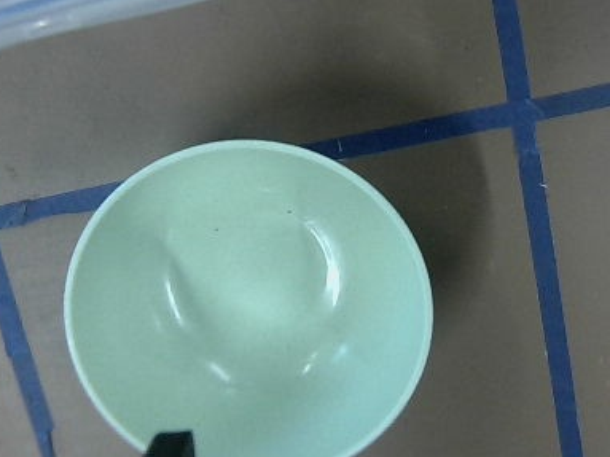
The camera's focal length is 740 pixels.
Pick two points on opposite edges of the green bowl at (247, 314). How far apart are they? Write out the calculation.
Real size ≈ 13.4 cm
Edges: (64, 312), (432, 312)
Size in the image = 432 − 64 = 368 px
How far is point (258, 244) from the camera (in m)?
0.321
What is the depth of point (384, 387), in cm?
29.3
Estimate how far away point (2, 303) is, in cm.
32.8
